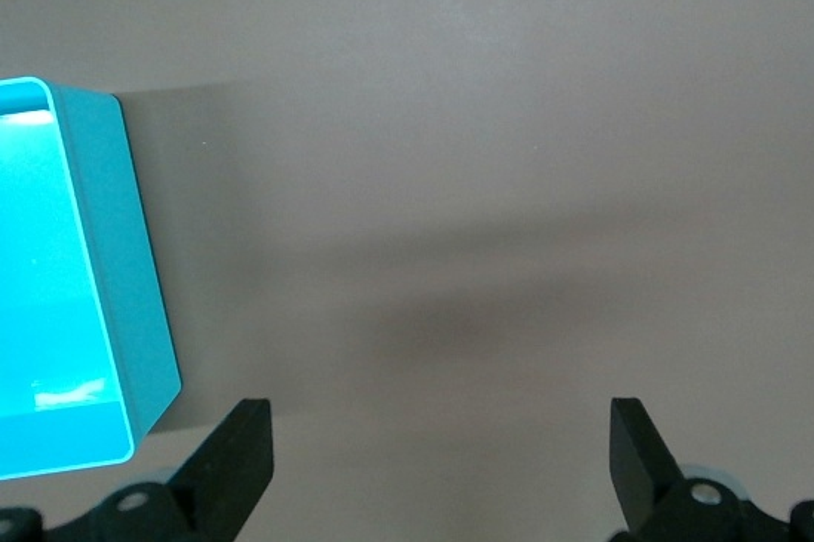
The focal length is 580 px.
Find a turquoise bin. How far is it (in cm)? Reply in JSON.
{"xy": [91, 379], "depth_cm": 57.2}
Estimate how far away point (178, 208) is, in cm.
55.0
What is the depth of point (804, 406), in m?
0.589
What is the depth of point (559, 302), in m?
0.568
